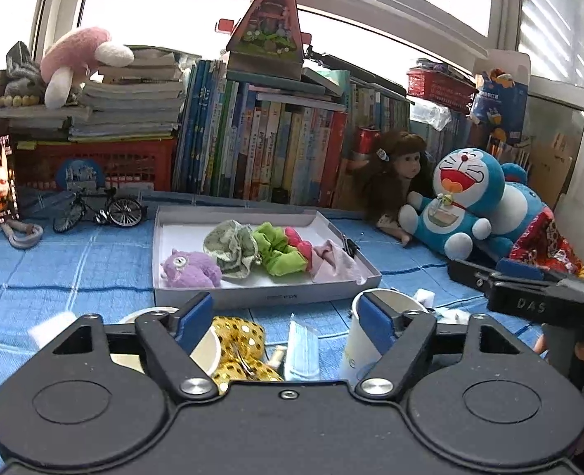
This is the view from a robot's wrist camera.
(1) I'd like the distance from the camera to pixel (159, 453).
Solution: Judging by eye, pixel (159, 453) is 4.0 cm from the camera.
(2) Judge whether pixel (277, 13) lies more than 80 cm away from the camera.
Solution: No.
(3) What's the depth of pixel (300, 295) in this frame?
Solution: Pixel (300, 295) sits 37.9 cm from the camera.
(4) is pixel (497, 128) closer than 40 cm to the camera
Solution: No.
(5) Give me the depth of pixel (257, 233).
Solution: In this image, the depth of pixel (257, 233) is roughly 42.9 cm.
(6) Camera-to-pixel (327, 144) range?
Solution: From the lens, pixel (327, 144) is about 69.2 cm away.
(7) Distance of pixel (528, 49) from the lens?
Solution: From where the picture was taken, pixel (528, 49) is about 79.5 cm away.
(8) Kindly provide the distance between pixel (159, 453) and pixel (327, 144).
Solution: Pixel (159, 453) and pixel (327, 144) sit about 70.7 cm from each other.
